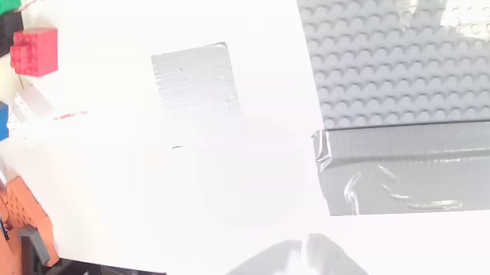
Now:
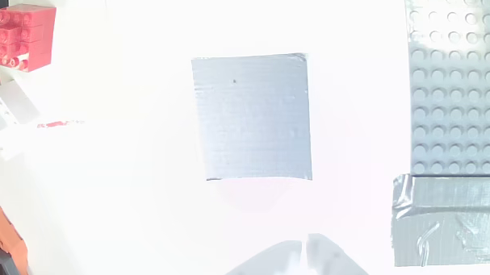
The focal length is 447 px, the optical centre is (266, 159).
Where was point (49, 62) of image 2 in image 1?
[56, 69]
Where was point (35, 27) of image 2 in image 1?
[41, 44]
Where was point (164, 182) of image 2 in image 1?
[144, 153]
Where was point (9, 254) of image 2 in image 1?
[36, 228]
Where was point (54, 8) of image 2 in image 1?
[56, 28]
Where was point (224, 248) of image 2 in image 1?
[193, 205]
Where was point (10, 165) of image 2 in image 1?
[35, 154]
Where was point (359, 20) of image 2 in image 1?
[262, 8]
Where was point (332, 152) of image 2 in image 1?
[258, 116]
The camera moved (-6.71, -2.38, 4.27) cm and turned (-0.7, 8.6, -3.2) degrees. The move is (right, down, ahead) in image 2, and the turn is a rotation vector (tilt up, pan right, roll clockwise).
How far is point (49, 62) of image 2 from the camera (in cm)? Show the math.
In image 1: (56, 69)
Lens distortion: too large to triangulate
Depth by eye ≈ 20.5 cm
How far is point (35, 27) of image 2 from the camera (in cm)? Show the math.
In image 1: (41, 44)
Lens distortion: too large to triangulate
Depth by eye ≈ 18.2 cm
